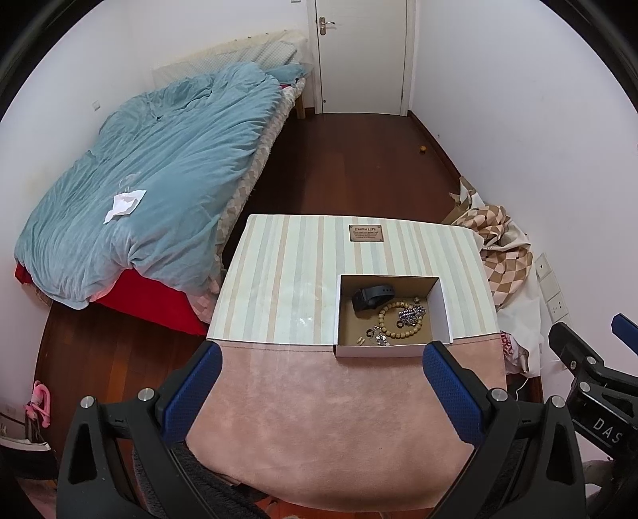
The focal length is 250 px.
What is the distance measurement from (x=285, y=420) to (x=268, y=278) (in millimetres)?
272

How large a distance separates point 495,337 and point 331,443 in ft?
1.180

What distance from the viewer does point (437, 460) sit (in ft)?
0.887

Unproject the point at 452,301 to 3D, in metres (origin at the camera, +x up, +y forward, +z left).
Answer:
(-0.061, 0.433, -0.261)

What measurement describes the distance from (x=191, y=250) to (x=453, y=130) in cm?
167.1

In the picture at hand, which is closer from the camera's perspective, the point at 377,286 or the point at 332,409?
the point at 332,409

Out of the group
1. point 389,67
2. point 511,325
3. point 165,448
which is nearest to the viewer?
point 165,448

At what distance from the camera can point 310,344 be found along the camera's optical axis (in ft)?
1.331

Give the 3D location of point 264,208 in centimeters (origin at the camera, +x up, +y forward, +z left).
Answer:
(33.6, 128.0, 30.6)

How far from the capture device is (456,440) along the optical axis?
0.938 ft

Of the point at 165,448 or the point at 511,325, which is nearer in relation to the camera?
the point at 165,448

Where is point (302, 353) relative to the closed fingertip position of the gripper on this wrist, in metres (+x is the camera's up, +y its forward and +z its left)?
(-0.104, 0.266, 0.030)

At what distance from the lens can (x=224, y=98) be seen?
3.138ft

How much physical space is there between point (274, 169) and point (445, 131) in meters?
1.240

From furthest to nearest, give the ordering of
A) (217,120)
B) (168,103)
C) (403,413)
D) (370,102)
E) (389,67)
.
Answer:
(370,102) → (389,67) → (168,103) → (217,120) → (403,413)

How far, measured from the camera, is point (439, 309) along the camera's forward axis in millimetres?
376

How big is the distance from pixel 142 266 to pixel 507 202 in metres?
1.353

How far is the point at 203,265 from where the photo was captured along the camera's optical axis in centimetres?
48.2

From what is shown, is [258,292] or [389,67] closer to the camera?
[258,292]

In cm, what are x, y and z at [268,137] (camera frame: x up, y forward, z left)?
(55.7, 90.2, 21.9)

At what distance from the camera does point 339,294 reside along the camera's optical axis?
377 mm

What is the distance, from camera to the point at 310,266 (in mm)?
498

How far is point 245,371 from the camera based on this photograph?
38.1 centimetres

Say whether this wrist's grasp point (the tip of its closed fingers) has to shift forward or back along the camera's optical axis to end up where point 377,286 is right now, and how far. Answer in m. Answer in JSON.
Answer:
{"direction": "forward", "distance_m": 0.268}

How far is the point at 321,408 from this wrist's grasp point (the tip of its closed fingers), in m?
0.278

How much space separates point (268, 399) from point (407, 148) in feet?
6.096

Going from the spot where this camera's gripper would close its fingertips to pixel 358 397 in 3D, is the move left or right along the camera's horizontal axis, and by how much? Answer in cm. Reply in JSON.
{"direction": "right", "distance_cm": 6.0}
